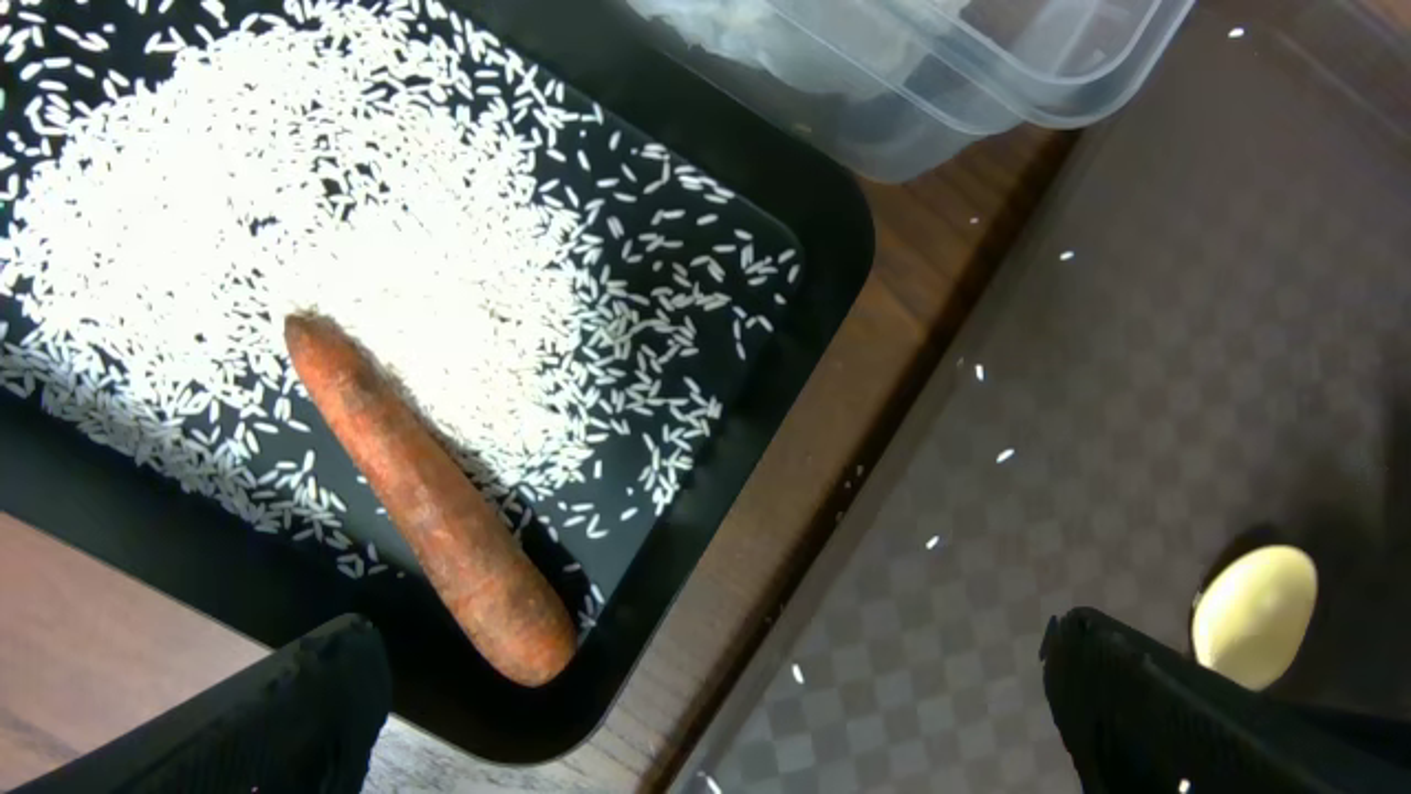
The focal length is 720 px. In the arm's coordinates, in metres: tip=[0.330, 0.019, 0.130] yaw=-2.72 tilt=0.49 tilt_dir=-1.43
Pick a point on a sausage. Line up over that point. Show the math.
Sausage: at (431, 503)
Going straight down, the gripper lands at: (645, 507)
Offset right in the picture: about -0.062 m
Offset up in the picture: about 0.005 m
Picture right, in the arm's axes = (cos(yaw), sin(yaw)) = (cos(-2.72), sin(-2.72)) = (-0.912, -0.409)
Picture up, in the arm's axes = (-sin(yaw), cos(yaw)) = (0.409, -0.912)
Move = offset right * picture right + offset up * picture up = -0.062 * (-0.912, -0.409) + 0.005 * (0.409, -0.912) = (0.059, 0.021) m
Target = tip + move = (0.330, 0.019) + (0.059, 0.021) = (0.389, 0.040) m
Distance to move = sqrt(0.059^2 + 0.021^2) = 0.063 m
Already lined up (within 0.02 m)? 0.063 >= 0.02, so no
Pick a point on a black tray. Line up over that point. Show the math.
Black tray: at (662, 585)
Going straight down, the gripper lands at: (645, 507)
Offset right in the picture: about 0.004 m
Offset up in the picture: about -0.020 m
Picture right, in the arm's axes = (cos(yaw), sin(yaw)) = (cos(-2.72), sin(-2.72)) = (-0.912, -0.409)
Picture up, in the arm's axes = (-sin(yaw), cos(yaw)) = (0.409, -0.912)
Move = offset right * picture right + offset up * picture up = 0.004 * (-0.912, -0.409) + (-0.020) * (0.409, -0.912) = (-0.012, 0.017) m
Target = tip + move = (0.330, 0.019) + (-0.012, 0.017) = (0.318, 0.036) m
Distance to move = sqrt((-0.012)^2 + 0.017^2) = 0.021 m
Already lined up (within 0.02 m)? 0.021 >= 0.02, so no
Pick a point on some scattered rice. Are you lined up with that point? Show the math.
Scattered rice: at (263, 199)
Going straight down, the gripper lands at: (645, 507)
Offset right in the picture: about -0.116 m
Offset up in the picture: about 0.094 m
Picture right, in the arm's axes = (cos(yaw), sin(yaw)) = (cos(-2.72), sin(-2.72)) = (-0.912, -0.409)
Picture up, in the arm's axes = (-sin(yaw), cos(yaw)) = (0.409, -0.912)
Move = offset right * picture right + offset up * picture up = -0.116 * (-0.912, -0.409) + 0.094 * (0.409, -0.912) = (0.144, -0.038) m
Target = tip + move = (0.330, 0.019) + (0.144, -0.038) = (0.474, -0.019) m
Distance to move = sqrt(0.144^2 + (-0.038)^2) = 0.149 m
Lined up (within 0.02 m)? 0.149 >= 0.02, so no
